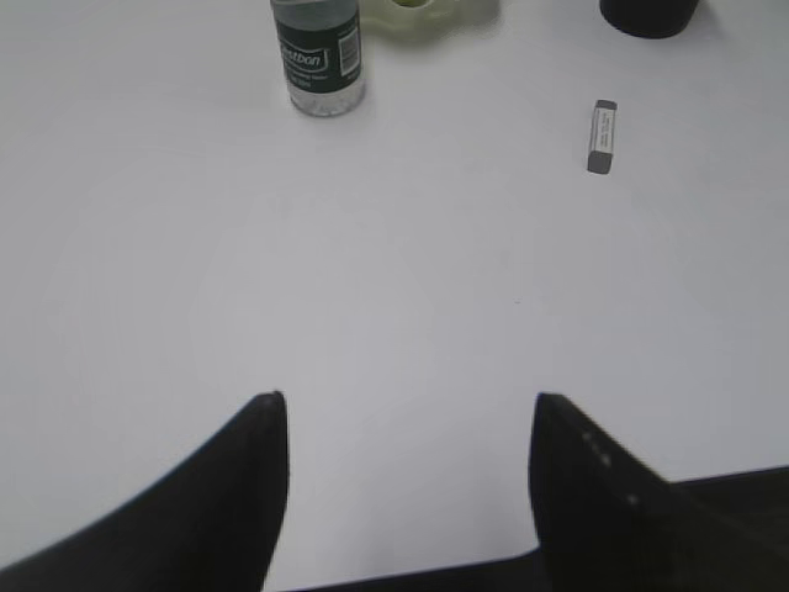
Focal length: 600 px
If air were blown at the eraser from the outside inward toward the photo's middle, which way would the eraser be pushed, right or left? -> left
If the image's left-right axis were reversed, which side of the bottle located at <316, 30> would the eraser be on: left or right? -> left
